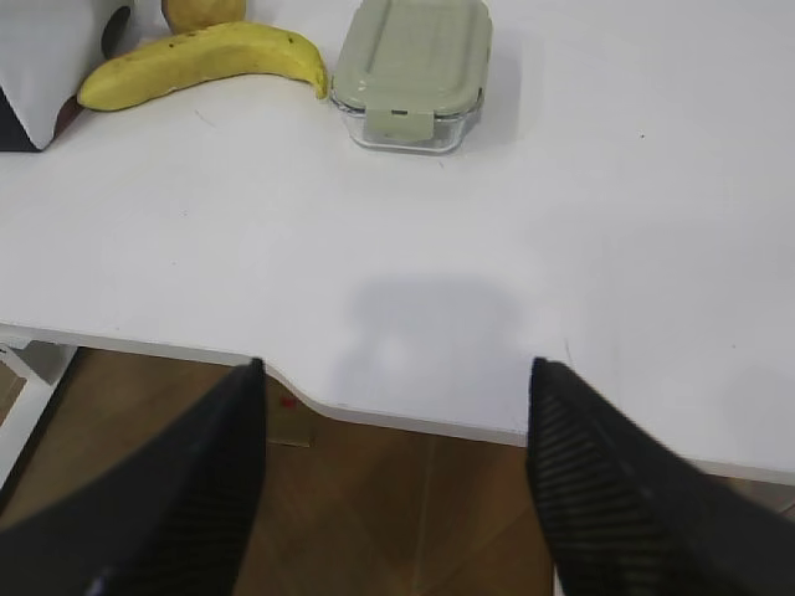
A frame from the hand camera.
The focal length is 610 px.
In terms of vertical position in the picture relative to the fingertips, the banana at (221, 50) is further up.
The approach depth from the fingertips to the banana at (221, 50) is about 0.422 m.
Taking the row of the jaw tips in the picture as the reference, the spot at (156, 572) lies below it.
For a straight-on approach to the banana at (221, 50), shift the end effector 0.129 m left and 0.034 m up.
